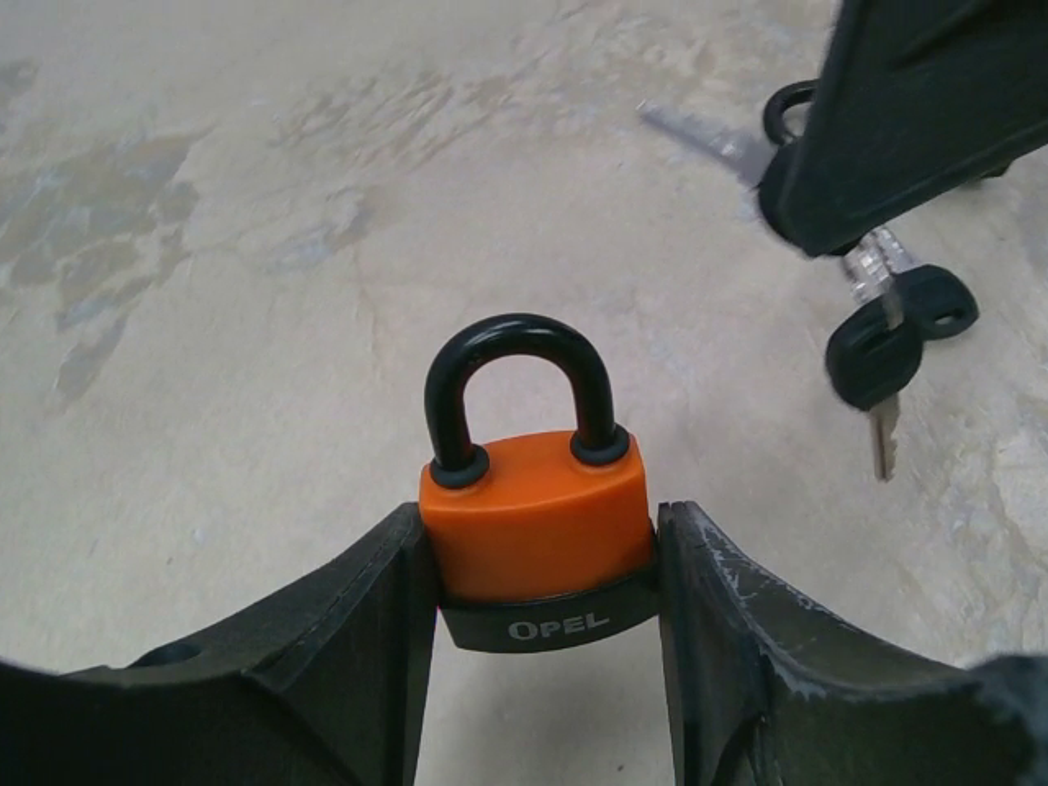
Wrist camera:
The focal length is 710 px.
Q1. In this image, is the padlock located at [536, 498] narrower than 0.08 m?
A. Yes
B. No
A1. A.

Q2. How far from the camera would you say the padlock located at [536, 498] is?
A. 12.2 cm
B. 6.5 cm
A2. A.

